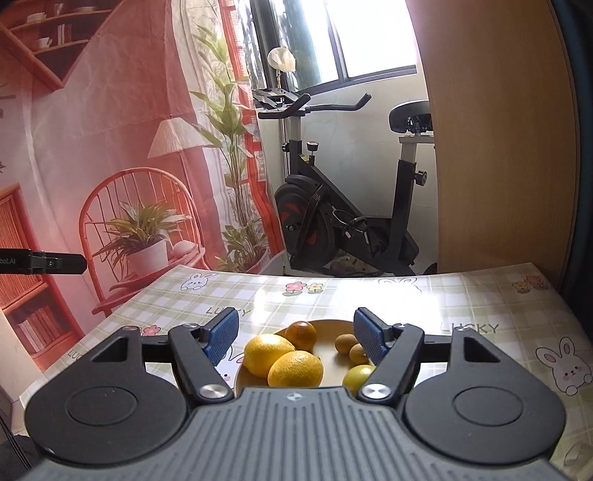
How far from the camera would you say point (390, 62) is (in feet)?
3.676

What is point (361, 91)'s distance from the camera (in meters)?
1.143

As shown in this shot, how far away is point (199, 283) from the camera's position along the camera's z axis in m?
0.616

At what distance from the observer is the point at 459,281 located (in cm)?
42.4

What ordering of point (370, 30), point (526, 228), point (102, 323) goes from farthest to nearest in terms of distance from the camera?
point (370, 30) → point (102, 323) → point (526, 228)

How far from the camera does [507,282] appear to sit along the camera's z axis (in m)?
0.377

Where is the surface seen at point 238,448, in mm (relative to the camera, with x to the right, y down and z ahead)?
(-10, 38, 40)

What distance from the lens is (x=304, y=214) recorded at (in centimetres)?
135.6

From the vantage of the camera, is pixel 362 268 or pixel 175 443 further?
pixel 362 268

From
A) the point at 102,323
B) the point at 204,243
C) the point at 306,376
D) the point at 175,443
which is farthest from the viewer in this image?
the point at 204,243

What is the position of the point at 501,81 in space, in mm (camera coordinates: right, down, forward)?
(365, -288, 319)

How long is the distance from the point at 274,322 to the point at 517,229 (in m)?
0.492

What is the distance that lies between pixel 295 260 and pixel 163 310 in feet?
3.279

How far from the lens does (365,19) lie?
3.510ft

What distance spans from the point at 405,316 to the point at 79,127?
919mm

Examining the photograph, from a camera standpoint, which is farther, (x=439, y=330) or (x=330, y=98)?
(x=330, y=98)

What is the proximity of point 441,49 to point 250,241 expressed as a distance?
1.021 m

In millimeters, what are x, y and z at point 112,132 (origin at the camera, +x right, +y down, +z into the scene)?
(-543, -335, 649)

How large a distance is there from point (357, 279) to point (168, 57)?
963 mm

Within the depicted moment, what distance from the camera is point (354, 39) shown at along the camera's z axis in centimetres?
117.7

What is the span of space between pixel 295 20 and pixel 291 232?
138.8cm

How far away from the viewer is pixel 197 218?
910 mm

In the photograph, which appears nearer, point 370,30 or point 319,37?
point 370,30
